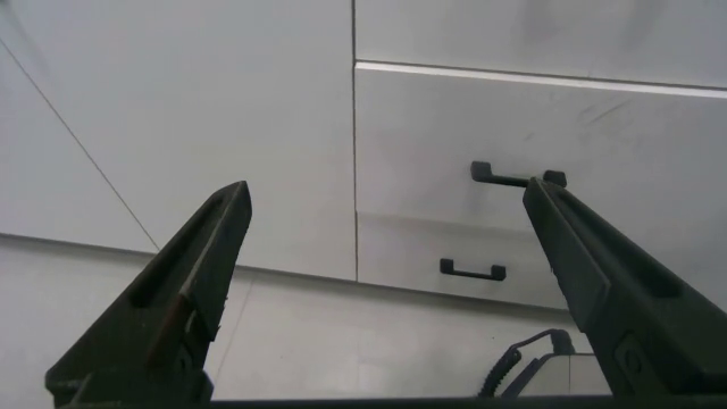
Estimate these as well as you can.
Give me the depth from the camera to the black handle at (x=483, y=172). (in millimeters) 413 millimeters.
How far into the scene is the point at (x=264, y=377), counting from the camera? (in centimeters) 68.5 centimeters.
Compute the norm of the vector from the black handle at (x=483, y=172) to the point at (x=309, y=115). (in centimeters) 20.2 centimeters.
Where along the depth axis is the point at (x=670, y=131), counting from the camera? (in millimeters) 358 millimeters.
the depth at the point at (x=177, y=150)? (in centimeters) 47.6 centimeters.
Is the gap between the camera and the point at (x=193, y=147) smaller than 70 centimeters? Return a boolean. True
